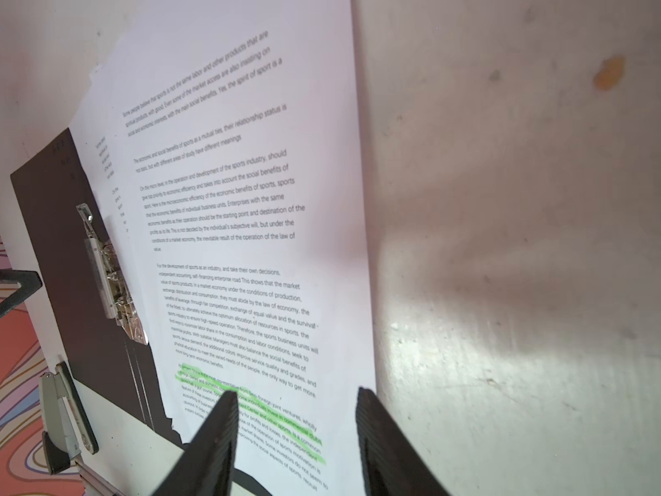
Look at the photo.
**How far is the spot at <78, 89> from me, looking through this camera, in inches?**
I'd estimate 8.4 inches.

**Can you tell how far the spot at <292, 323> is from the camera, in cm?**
I'd estimate 15.8 centimetres.

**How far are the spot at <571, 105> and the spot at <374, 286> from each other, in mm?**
That's roughly 86 millimetres.

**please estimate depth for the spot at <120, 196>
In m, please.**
About 0.214 metres.

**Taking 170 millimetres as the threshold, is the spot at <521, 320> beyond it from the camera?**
Nope

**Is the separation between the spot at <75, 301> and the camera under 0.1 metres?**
Nope

